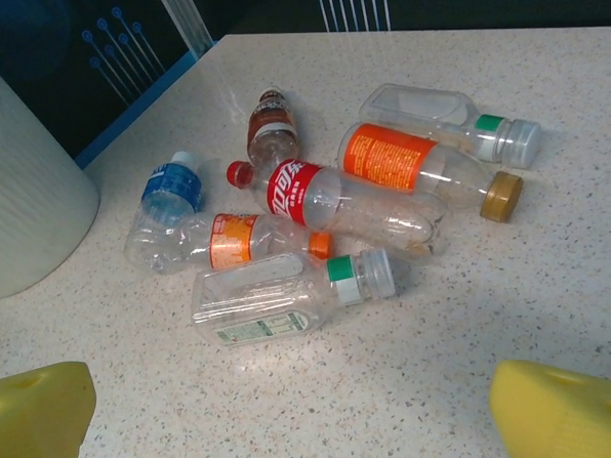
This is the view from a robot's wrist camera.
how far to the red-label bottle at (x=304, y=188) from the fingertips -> 28.1 centimeters
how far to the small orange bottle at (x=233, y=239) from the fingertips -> 27.8 centimeters
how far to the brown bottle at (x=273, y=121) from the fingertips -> 38.3 centimeters
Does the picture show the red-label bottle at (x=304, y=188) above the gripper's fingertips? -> yes
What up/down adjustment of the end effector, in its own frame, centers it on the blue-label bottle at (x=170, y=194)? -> down 8.5 centimeters
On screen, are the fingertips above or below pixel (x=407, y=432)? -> above
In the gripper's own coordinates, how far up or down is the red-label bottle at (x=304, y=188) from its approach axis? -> down 5.3 centimeters
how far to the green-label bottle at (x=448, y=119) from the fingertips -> 33.7 centimeters
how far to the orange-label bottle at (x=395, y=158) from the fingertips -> 29.4 centimeters
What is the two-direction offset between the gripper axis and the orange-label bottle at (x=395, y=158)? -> right 9.5 centimeters / down 2.5 centimeters
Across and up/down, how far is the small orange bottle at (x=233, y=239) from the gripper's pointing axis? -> left 4.9 centimeters / down 9.5 centimeters
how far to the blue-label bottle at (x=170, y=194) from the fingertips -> 37.8 centimeters
